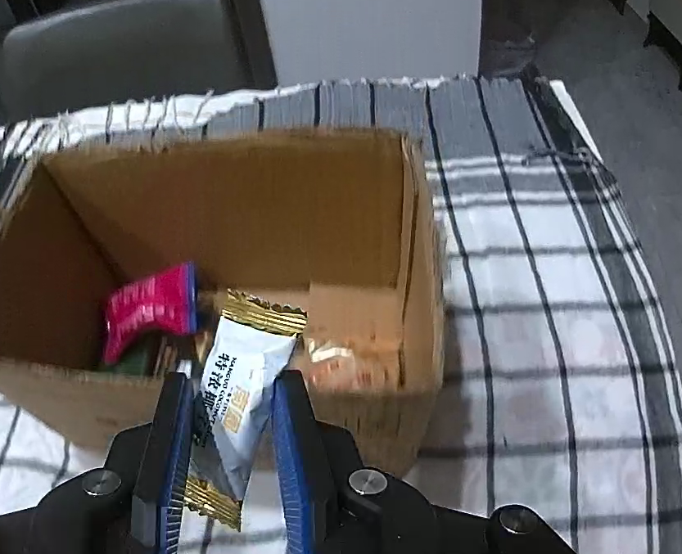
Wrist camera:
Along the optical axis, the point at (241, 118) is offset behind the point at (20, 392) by 30.7cm.
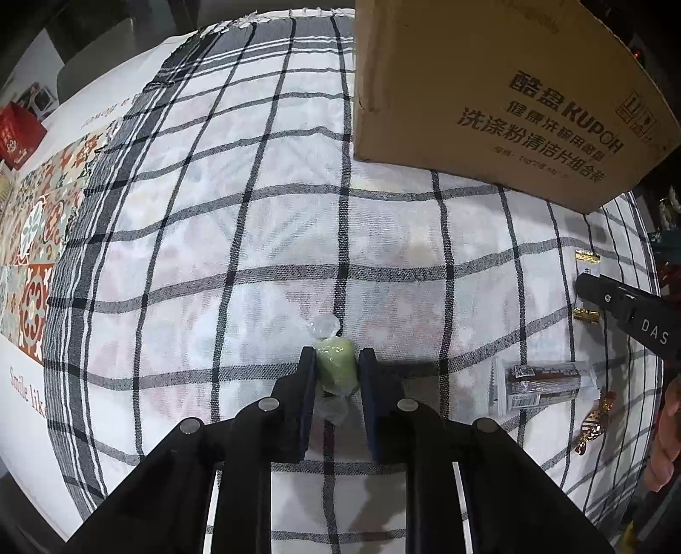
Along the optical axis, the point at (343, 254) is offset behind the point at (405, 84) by 5.1cm.
